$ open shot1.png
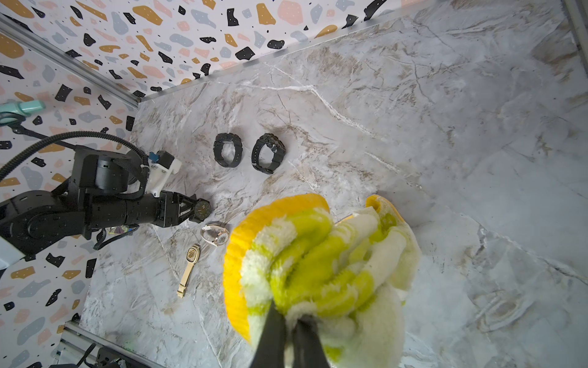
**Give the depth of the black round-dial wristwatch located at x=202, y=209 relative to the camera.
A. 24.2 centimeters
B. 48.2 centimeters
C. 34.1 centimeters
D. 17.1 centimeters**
B

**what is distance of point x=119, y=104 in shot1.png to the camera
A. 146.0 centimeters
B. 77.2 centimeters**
B

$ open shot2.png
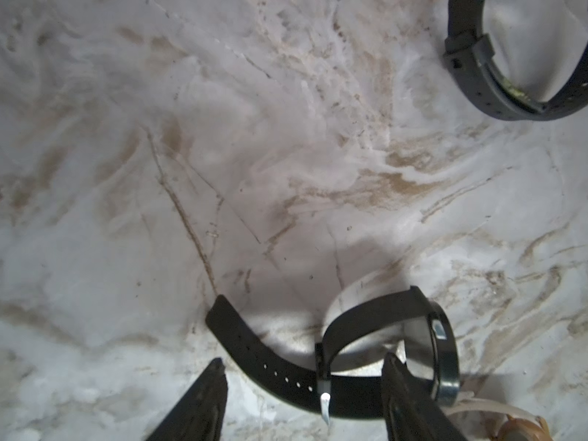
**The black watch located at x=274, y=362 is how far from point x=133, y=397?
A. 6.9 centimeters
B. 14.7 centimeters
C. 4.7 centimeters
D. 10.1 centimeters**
A

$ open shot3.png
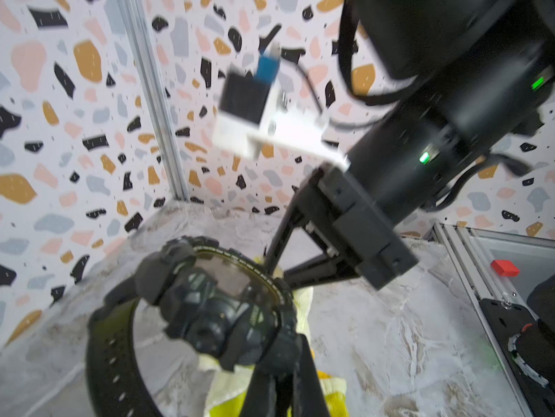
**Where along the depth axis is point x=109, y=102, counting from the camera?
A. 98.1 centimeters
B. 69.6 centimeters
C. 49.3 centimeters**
C

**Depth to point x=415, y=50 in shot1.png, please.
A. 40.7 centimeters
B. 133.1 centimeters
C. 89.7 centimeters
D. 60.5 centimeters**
A

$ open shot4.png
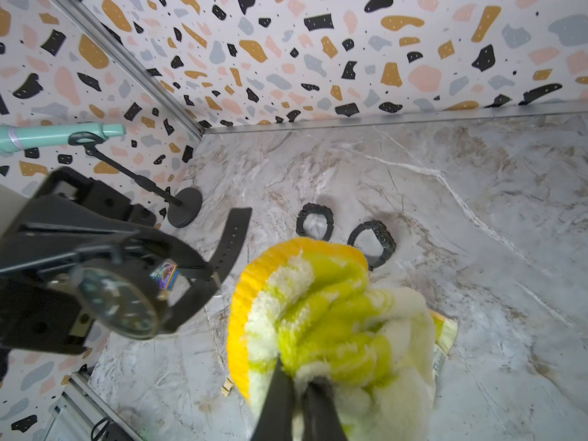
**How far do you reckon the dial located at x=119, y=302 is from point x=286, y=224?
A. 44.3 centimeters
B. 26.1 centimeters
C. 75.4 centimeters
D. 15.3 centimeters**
A

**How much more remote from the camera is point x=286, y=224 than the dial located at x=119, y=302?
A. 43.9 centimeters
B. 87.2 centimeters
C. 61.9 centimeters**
A

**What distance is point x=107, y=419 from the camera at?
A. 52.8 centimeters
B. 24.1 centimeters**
A

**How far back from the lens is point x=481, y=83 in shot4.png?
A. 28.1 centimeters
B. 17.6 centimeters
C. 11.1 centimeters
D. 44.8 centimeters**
D

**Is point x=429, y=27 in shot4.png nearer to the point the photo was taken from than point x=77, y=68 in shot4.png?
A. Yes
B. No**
A

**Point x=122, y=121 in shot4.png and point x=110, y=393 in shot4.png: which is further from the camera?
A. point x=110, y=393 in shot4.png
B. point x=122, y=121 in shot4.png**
B

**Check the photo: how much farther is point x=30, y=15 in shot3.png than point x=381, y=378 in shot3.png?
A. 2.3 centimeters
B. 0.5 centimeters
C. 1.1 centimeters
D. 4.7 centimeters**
D

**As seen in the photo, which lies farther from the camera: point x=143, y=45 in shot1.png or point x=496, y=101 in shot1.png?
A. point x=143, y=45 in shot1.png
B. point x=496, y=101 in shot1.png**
A

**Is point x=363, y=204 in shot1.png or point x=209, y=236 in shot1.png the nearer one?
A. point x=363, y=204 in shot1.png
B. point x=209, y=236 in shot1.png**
A

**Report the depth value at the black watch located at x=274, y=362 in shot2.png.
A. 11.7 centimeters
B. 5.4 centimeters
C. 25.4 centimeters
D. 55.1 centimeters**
A

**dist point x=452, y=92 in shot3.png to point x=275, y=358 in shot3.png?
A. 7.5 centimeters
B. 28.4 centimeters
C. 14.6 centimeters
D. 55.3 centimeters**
C

